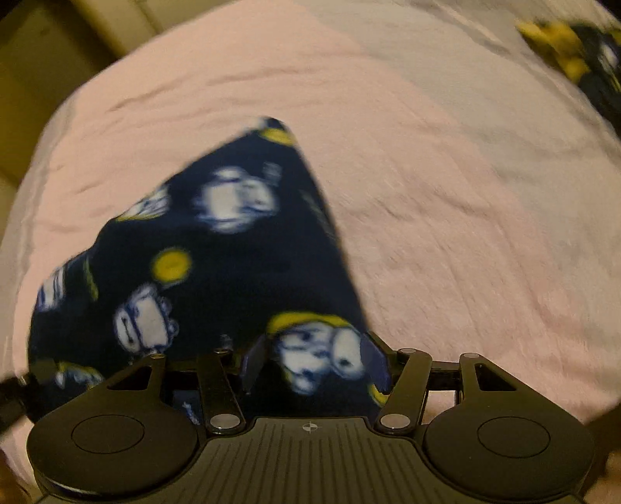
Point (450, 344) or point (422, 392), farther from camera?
Point (450, 344)
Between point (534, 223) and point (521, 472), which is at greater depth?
Point (534, 223)
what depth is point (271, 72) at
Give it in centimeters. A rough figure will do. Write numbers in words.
Thirty-seven centimetres
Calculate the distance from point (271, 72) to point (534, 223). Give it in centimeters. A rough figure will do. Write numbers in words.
Forty-one centimetres
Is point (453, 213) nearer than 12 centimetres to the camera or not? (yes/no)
No
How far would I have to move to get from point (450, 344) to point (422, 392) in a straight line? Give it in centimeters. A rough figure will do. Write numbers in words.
Fourteen centimetres
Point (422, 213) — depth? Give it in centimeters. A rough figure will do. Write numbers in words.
Twenty-four centimetres
